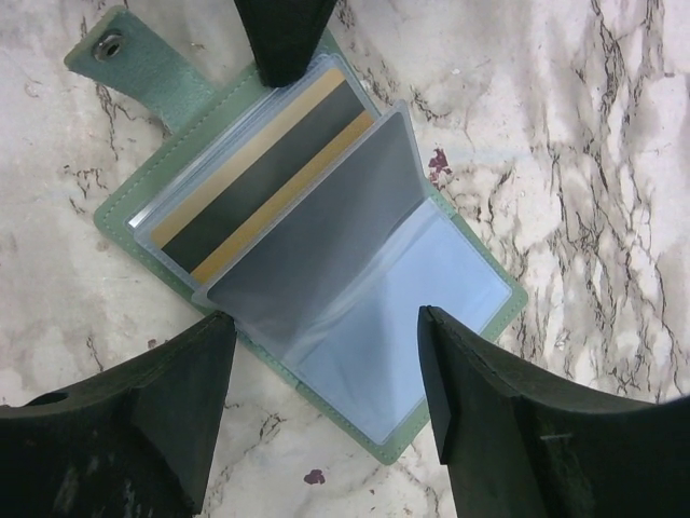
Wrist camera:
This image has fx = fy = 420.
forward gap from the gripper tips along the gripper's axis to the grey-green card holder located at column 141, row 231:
16 millimeters
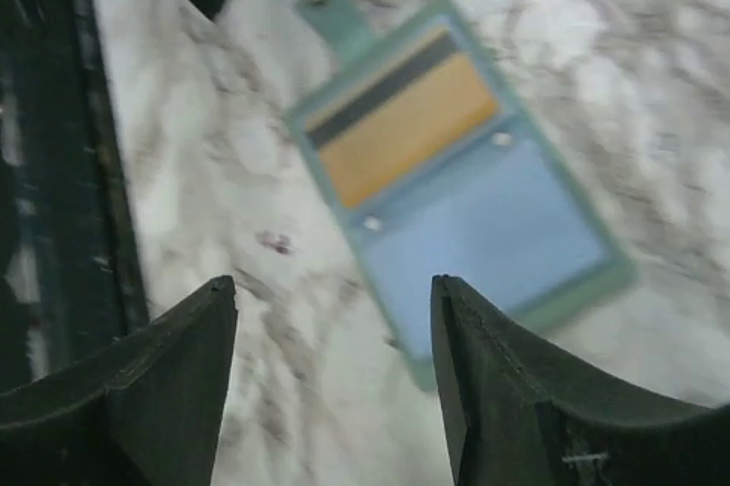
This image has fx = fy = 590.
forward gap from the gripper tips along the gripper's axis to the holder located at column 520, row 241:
76 millimeters
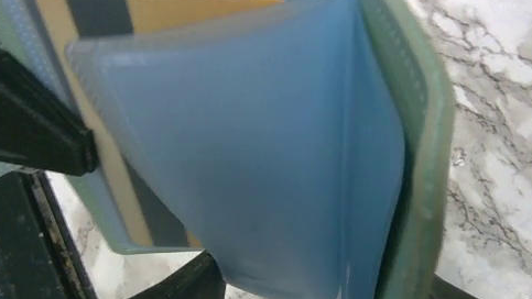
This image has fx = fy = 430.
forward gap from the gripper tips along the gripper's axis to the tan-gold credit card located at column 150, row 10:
9 millimeters
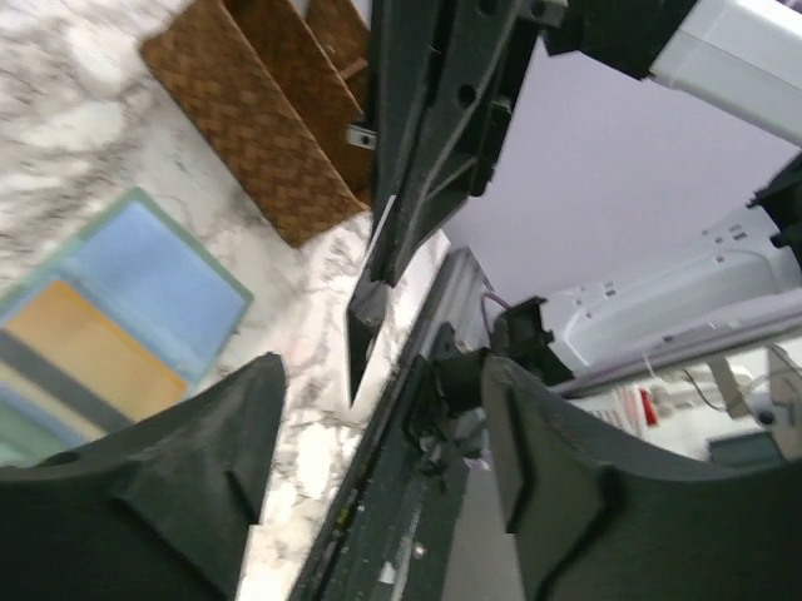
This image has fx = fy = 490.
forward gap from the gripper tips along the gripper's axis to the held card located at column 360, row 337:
45 millimeters
